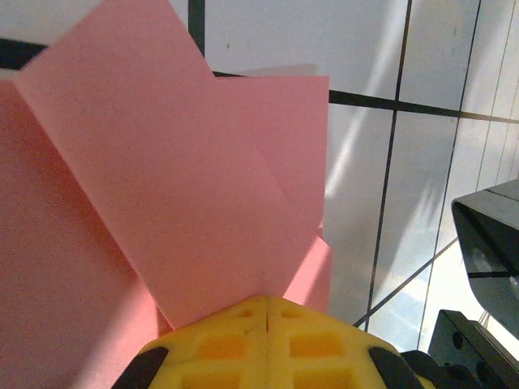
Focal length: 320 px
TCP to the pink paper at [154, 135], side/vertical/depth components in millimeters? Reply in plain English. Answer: 21 mm left, 56 mm up and 10 mm back in the gripper frame.
